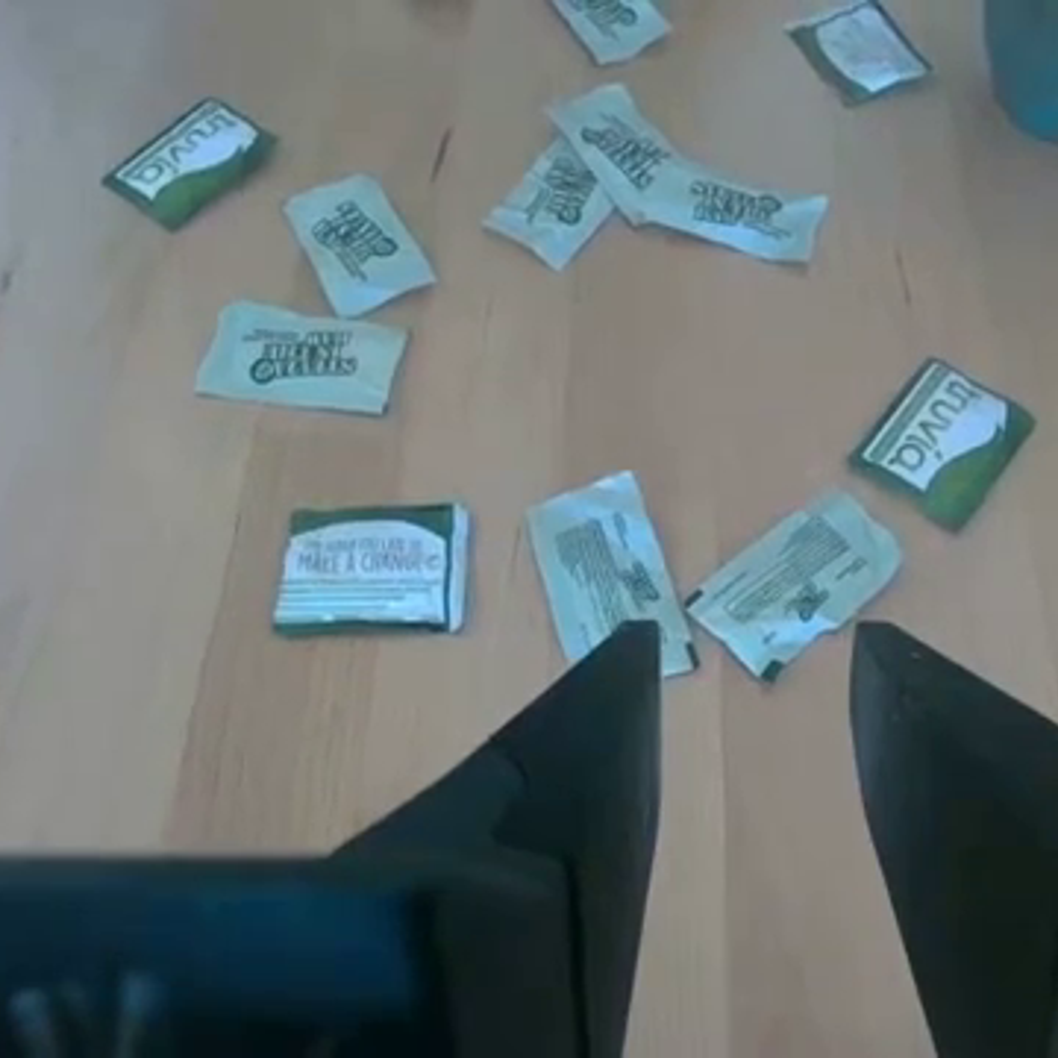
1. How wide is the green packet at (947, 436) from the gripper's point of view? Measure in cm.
I'd say 4.0 centimeters.
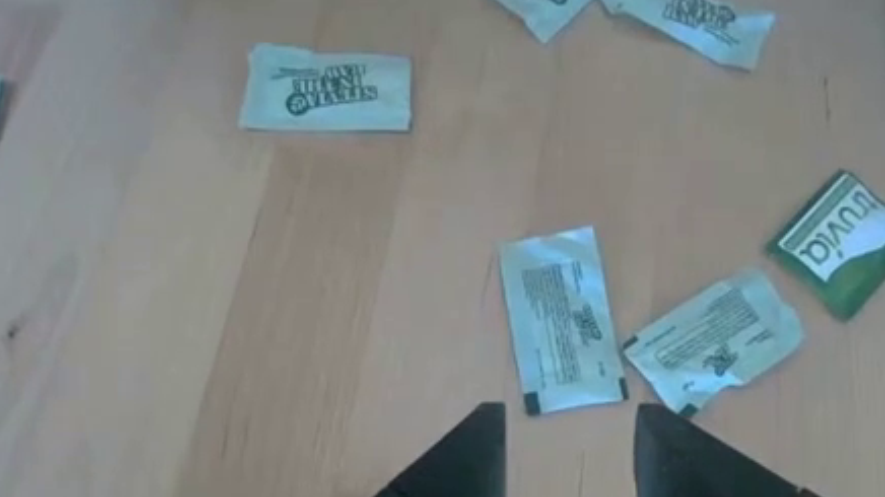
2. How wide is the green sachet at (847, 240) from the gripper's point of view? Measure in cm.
I'd say 3.9 centimeters.
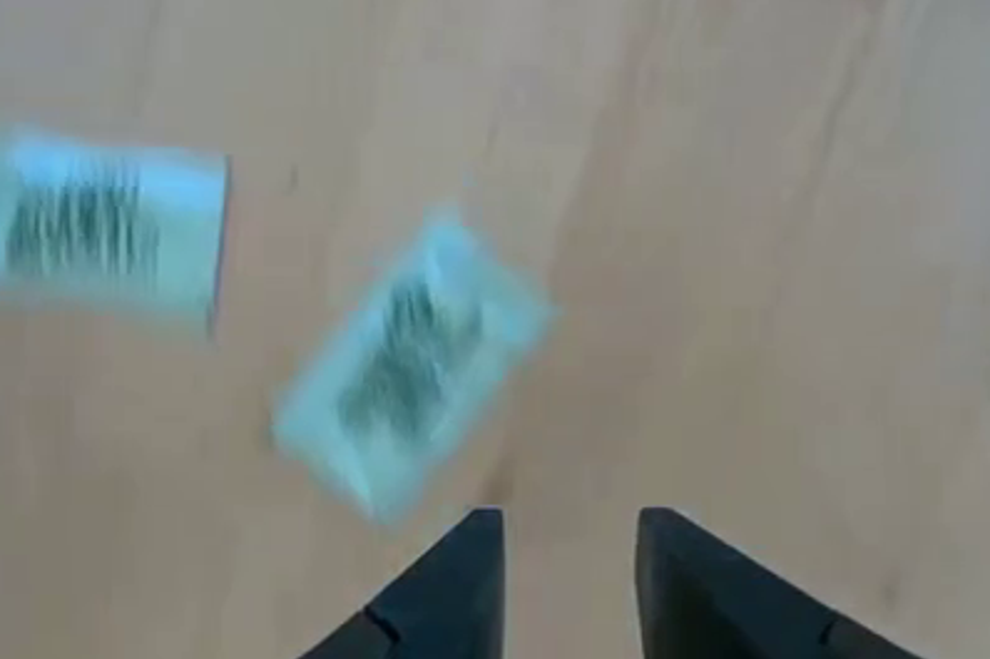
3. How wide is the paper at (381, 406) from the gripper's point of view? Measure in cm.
I'd say 3.4 centimeters.
